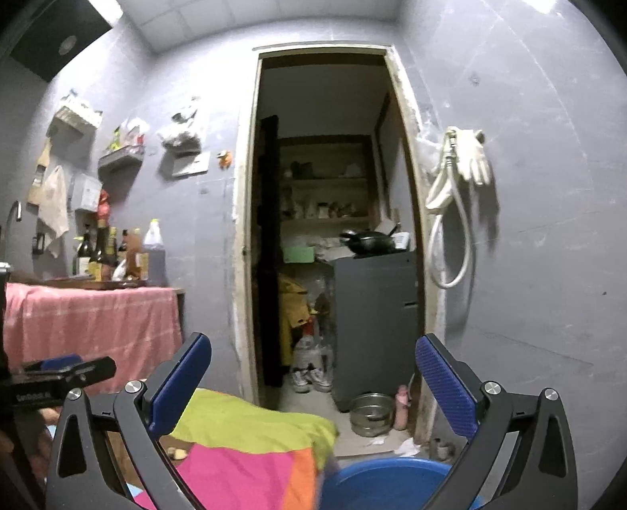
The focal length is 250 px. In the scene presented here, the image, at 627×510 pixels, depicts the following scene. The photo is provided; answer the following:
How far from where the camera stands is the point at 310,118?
1.877 meters

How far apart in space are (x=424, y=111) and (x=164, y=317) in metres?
1.285

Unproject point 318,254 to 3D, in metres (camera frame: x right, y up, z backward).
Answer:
(0.043, 0.003, -2.019)

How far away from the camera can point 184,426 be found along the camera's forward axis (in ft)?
1.025

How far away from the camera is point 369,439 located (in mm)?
865

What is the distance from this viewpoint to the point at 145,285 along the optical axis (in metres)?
0.660

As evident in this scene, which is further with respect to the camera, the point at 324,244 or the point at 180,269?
the point at 324,244

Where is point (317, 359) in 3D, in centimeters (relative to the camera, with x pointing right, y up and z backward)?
(2.7, -73.1, -161.8)

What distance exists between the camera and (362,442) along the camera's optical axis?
85.0cm

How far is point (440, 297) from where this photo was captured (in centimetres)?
79.8

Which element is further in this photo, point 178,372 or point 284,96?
point 284,96

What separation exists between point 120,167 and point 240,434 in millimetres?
1225

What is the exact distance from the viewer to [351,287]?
3.860 feet

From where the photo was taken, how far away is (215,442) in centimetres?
28.3

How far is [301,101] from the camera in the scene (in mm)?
1618

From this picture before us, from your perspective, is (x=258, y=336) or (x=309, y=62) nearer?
(x=258, y=336)

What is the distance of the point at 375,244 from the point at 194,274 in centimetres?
99.1

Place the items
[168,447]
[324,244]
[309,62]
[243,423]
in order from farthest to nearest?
[324,244], [309,62], [243,423], [168,447]

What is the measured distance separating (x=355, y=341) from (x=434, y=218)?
69.6cm

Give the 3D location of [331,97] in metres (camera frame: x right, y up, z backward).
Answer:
(0.137, 1.197, -1.587)

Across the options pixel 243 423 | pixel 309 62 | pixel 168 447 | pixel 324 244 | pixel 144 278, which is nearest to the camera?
pixel 168 447

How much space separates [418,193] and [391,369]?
0.869 m

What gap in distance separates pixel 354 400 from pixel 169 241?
111.2 cm
